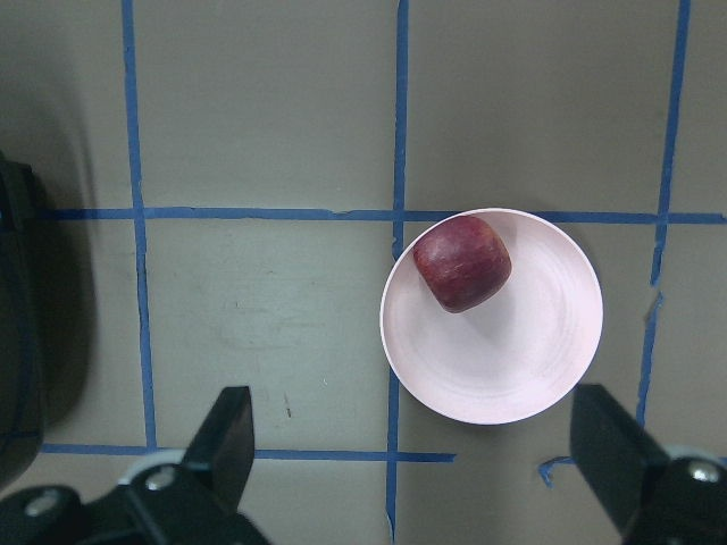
Would the dark red apple have to move left to line up with the gripper? Reply YES or NO.
YES

If the gripper stays put, must the wide pink plate located at (495, 362) move to the right to align with it? Reply YES or NO.
NO

To bring the dark red apple over to the wide pink plate located at (495, 362), does the robot need to move it down or up in the image?
down

